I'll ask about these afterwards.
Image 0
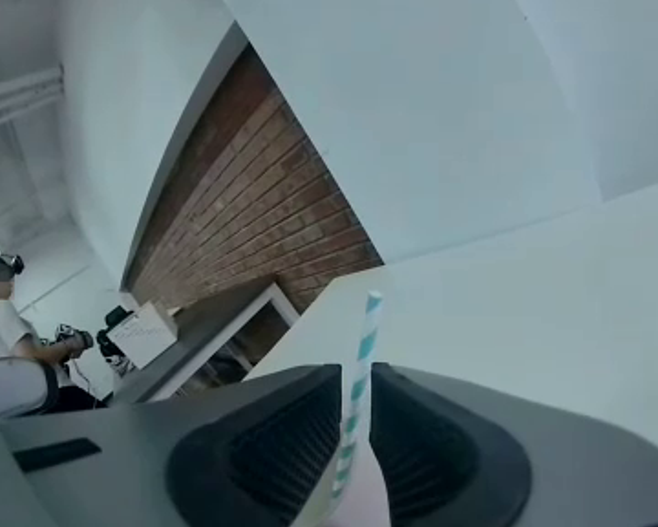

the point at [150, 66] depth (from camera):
72 centimeters
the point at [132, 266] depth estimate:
298 centimeters
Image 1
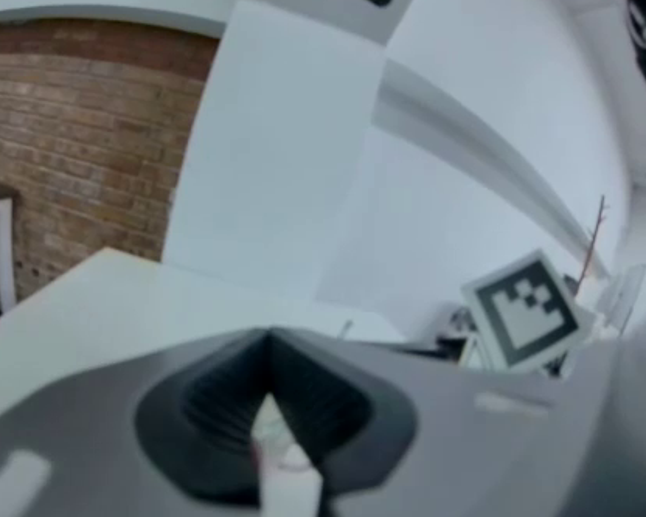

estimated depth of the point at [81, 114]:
39 centimeters
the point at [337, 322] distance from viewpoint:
62 centimeters
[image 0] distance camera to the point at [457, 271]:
40 centimeters
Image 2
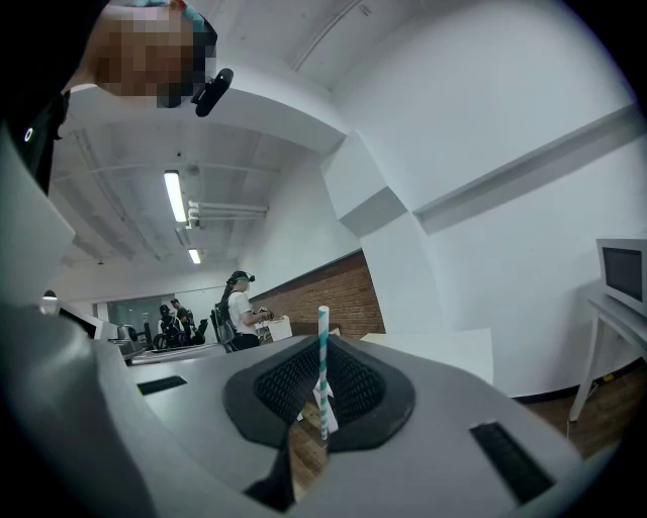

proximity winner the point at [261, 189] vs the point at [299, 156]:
the point at [299, 156]
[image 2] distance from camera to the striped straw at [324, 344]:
10 centimeters
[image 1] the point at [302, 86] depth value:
45 centimeters
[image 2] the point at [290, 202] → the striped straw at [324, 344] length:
206 centimeters
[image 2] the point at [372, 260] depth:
102 centimeters
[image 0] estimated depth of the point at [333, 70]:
39 centimeters
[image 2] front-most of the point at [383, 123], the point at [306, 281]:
the point at [383, 123]
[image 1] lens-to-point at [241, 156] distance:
46 centimeters
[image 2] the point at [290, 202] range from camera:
194 centimeters
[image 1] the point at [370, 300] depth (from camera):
98 centimeters
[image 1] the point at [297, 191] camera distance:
54 centimeters
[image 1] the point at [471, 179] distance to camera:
95 centimeters
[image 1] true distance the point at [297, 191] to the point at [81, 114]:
75 centimeters
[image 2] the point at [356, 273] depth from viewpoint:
139 centimeters
